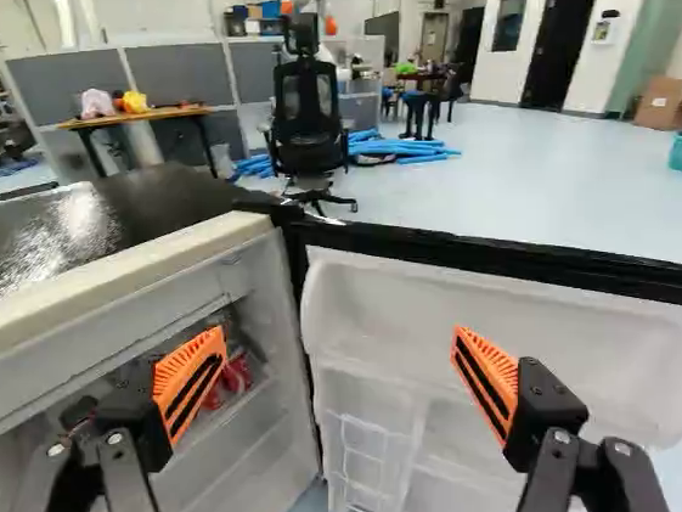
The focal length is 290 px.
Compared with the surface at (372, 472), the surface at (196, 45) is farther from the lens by 204.3 cm.
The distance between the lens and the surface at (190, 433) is 50.7 cm.
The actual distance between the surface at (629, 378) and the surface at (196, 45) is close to 334.2 cm.
